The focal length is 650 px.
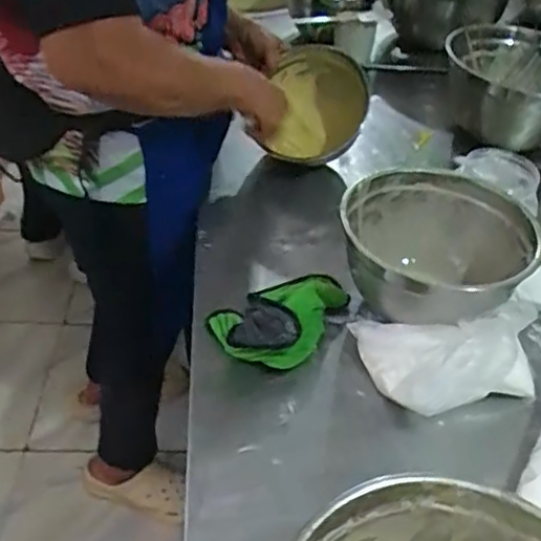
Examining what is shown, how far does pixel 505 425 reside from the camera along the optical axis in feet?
2.42

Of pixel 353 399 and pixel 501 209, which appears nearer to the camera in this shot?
pixel 353 399

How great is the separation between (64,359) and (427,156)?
1.14 metres

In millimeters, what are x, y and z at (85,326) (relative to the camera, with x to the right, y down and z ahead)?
(-511, 155, 1825)

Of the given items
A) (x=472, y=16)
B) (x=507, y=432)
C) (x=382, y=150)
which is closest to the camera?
(x=507, y=432)

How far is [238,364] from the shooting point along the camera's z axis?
74.0cm

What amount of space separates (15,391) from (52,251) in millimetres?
448

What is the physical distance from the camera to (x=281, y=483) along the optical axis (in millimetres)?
661

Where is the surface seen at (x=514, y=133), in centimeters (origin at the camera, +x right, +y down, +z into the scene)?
(41.7, -23.4, 110.2)

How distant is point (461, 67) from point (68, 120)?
719 mm

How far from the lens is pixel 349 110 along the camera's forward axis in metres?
1.27

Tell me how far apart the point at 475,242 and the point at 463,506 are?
1.355 feet

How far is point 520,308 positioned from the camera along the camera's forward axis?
2.291ft

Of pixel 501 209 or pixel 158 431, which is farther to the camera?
pixel 158 431

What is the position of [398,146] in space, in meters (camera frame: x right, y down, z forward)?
(0.243, -0.235, 1.226)

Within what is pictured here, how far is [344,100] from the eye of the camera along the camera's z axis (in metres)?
1.24

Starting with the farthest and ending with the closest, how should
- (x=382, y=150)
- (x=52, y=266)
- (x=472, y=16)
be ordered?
(x=52, y=266) > (x=472, y=16) > (x=382, y=150)

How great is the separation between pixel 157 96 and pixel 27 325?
1300 millimetres

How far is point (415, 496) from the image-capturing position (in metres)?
0.52

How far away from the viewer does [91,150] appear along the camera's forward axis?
0.85 metres

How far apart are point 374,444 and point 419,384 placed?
0.276 ft

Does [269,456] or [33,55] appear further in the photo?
[33,55]

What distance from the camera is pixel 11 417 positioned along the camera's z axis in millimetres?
1607
